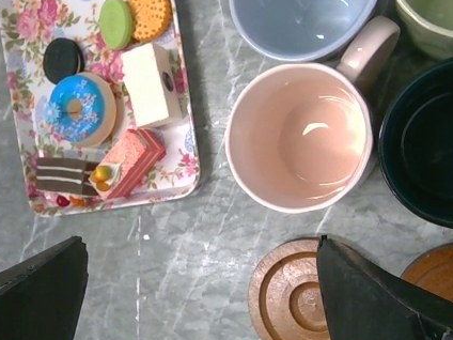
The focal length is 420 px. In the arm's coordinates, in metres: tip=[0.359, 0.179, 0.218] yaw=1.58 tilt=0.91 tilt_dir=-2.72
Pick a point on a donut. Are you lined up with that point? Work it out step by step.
Donut: at (81, 106)
Spot straight below the gripper: (296, 214)
Offset right in the image ≈ -0.217 m
Offset up in the image ≈ 0.083 m
Image right, in the arm's axes = (cos(yaw), sin(yaw)) = (cos(1.58), sin(1.58)) = (-0.009, 1.000)
Image up, in the arm's axes = (-sin(yaw), cos(yaw)) = (-1.000, -0.009)
Move = offset right · image right + offset up · image up = -0.217 · (-0.009, 1.000) + 0.083 · (-1.000, -0.009) = (-0.081, -0.218) m
Goal = tip + move = (0.359, 0.179) + (-0.081, -0.218) = (0.278, -0.039) m
Length of the move = √((-0.081)² + (-0.218)²) = 0.233 m
Lined up (within 0.02 m)? 0.233 ≥ 0.02, so no
